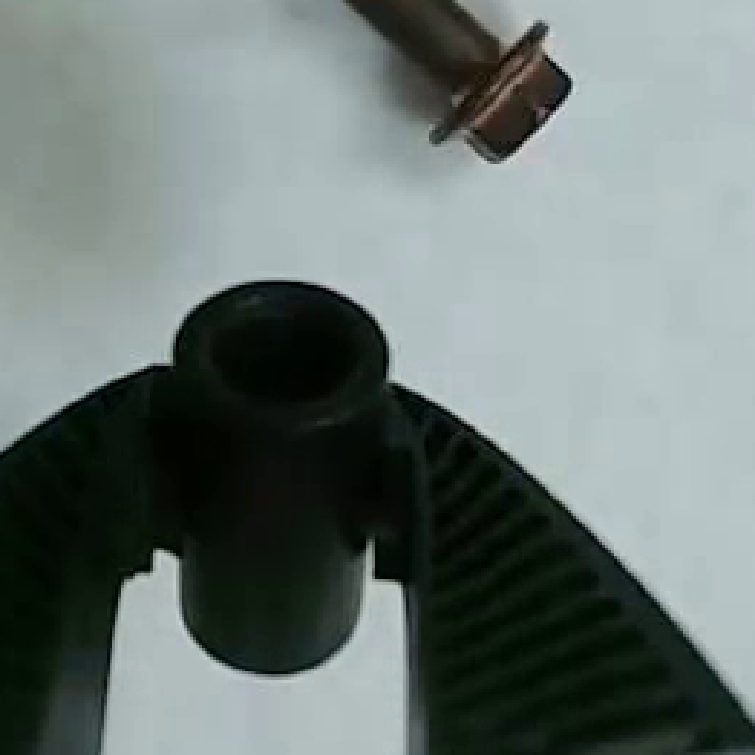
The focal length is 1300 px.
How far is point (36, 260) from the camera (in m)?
0.169
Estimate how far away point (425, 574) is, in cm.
10.4
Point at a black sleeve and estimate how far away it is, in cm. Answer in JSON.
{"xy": [283, 450], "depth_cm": 11.8}
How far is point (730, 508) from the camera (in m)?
0.177
